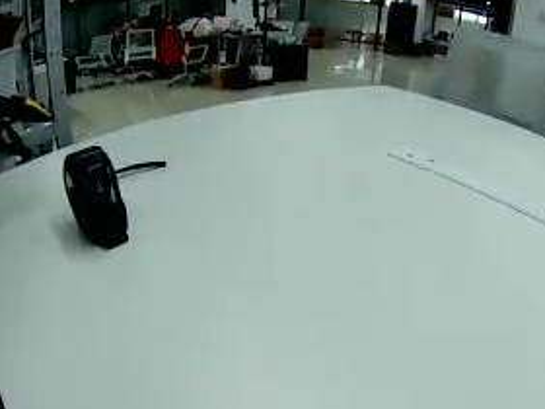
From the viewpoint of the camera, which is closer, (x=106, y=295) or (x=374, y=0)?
(x=106, y=295)

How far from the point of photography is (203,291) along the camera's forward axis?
12.78 inches

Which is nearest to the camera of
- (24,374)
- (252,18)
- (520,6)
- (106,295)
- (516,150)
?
(24,374)

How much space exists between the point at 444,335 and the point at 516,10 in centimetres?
583.5

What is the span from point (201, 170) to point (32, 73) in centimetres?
137.9

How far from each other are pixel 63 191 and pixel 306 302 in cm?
39.7

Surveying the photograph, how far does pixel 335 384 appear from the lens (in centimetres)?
23.8

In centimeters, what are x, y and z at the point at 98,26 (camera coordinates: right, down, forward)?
(-277.4, -300.0, 578.2)

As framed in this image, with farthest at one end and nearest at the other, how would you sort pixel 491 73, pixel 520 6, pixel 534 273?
pixel 520 6
pixel 491 73
pixel 534 273

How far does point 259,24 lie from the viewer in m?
5.387

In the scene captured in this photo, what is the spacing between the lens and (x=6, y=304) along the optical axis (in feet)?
1.024

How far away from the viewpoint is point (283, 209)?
45.3 centimetres

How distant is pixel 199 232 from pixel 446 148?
496mm

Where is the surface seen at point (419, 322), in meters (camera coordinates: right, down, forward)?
(0.112, 0.087, 0.290)

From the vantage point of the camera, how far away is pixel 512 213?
47.5 centimetres

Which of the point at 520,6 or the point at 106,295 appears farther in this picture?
the point at 520,6

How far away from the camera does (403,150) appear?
2.152ft

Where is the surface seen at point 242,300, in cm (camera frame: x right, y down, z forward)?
(-2.4, 7.4, 31.3)

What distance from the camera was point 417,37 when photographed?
6.156 metres

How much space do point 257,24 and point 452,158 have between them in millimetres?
5442

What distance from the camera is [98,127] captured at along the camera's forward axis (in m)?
3.594

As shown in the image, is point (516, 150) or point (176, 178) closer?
point (176, 178)

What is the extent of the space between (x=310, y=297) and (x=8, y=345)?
25.1cm
